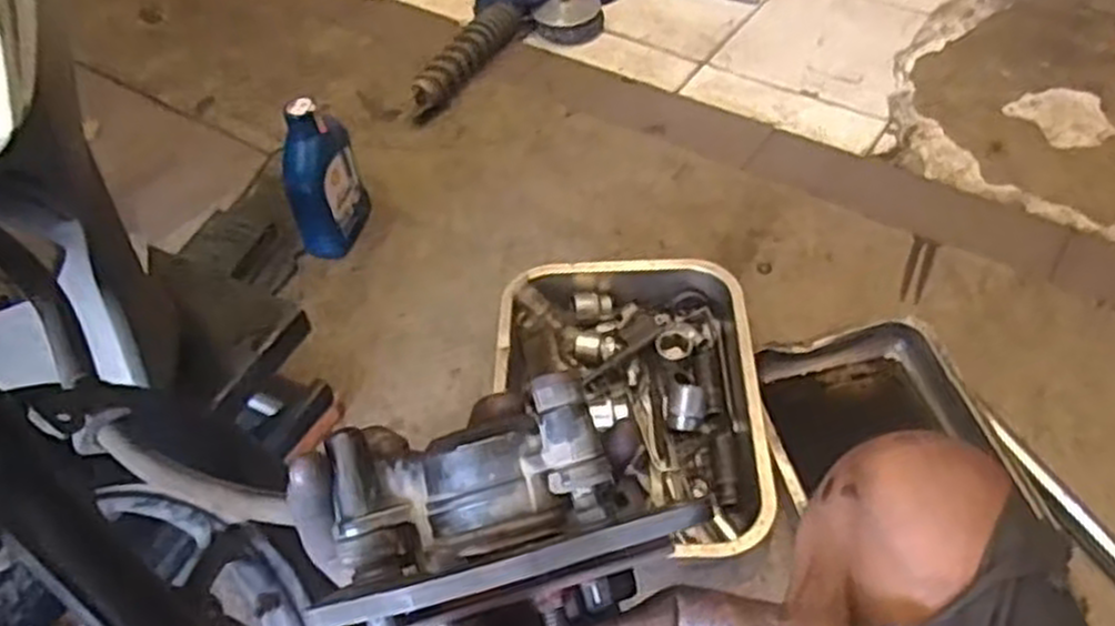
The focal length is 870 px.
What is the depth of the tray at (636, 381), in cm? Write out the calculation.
Edges: (675, 258), (675, 559)
True size ≈ 31.2 cm
Apparent size = 559 - 258 = 301 px
Depth = focal length · true size / apparent size = 870 · 31.2 / 301 = 90.2 cm
